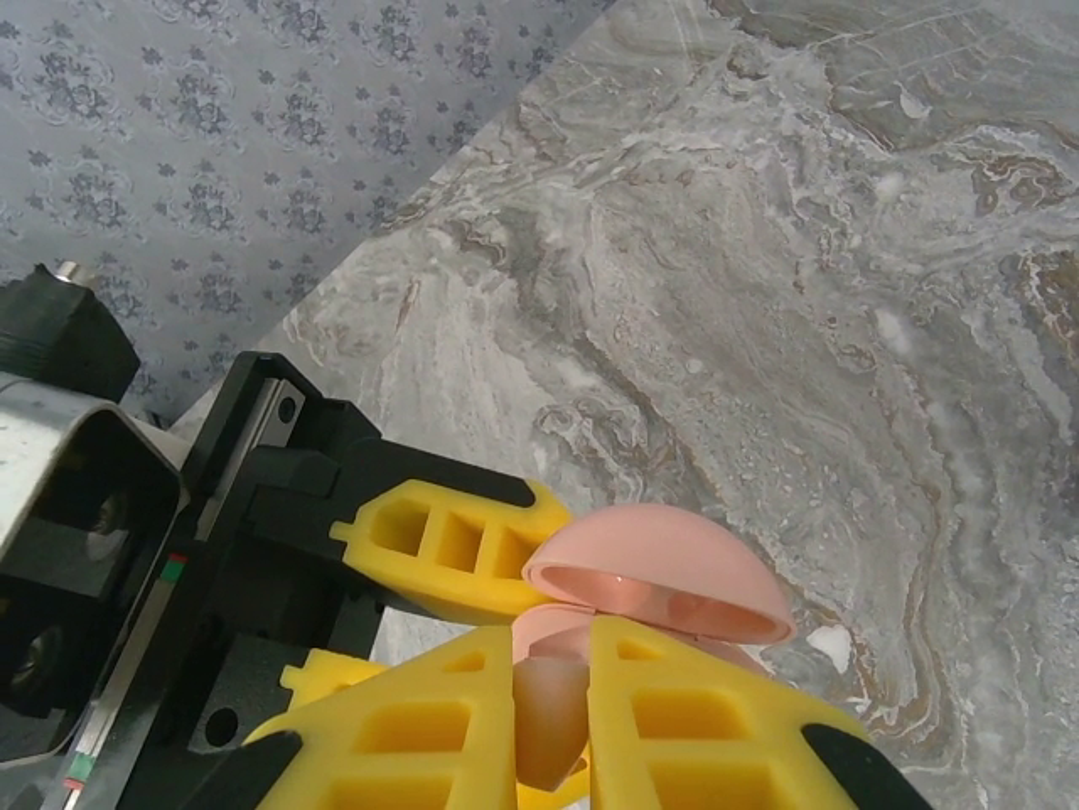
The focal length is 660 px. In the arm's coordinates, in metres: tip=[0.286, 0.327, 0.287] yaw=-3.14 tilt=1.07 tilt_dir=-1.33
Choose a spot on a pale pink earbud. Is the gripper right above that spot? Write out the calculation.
Pale pink earbud: pixel (548, 726)
Spot straight below the gripper: (549, 655)
Offset right in the image ≈ 0.005 m
Offset up in the image ≈ -0.011 m
Image right, in the arm's axes = (cos(yaw), sin(yaw)) = (cos(-3.14), sin(-3.14)) = (-1.000, -0.002)
Image up, in the arm's axes = (-sin(yaw), cos(yaw)) = (0.002, -1.000)
Move = offset right × image right + offset up × image up = 0.005 × (-1.000, -0.002) + (-0.011) × (0.002, -1.000) = (-0.005, 0.011) m
Target = tip + move = (0.286, 0.327) + (-0.005, 0.011) = (0.281, 0.338) m
Length of the move = √((-0.005)² + 0.011²) = 0.012 m
Lined up (within 0.02 m)? 0.012 < 0.02, so yes
